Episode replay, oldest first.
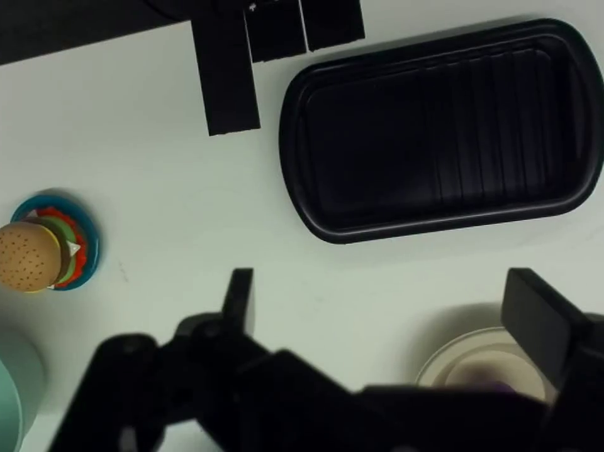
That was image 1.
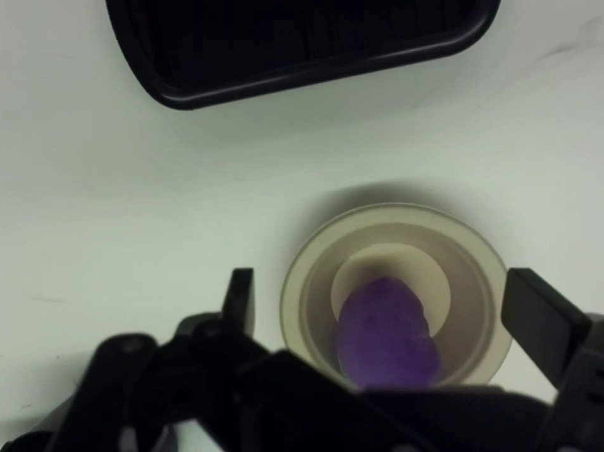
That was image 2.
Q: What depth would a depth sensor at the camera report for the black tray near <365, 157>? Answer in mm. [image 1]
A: Roughly 406 mm.
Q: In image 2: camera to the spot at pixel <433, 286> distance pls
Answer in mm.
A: Roughly 349 mm.
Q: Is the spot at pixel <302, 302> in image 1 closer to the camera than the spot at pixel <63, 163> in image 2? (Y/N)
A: N.
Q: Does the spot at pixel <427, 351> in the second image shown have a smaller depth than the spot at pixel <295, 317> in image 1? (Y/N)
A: Y.
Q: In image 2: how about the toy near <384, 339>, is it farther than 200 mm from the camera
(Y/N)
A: Y.
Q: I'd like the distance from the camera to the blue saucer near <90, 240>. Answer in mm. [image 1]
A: Roughly 447 mm.
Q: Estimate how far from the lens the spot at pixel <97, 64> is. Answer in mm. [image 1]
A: Roughly 431 mm.
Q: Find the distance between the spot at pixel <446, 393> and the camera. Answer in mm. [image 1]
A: Roughly 97 mm.
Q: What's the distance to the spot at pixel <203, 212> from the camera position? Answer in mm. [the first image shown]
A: Roughly 442 mm.
